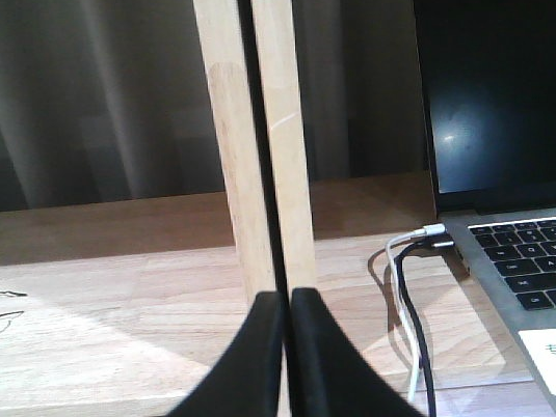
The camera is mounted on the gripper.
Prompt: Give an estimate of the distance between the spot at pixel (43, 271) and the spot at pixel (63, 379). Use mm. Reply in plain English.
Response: My estimate is 159 millimeters.

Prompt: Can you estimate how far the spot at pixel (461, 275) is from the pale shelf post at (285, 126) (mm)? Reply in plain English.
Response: roughly 263 millimeters

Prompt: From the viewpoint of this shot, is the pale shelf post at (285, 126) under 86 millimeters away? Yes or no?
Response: no

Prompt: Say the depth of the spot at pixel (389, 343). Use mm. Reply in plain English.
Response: Roughly 345 millimeters.

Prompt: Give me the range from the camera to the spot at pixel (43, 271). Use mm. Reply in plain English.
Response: 482 millimeters from the camera.

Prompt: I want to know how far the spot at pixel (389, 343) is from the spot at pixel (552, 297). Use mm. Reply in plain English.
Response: Roughly 114 millimeters in a straight line.

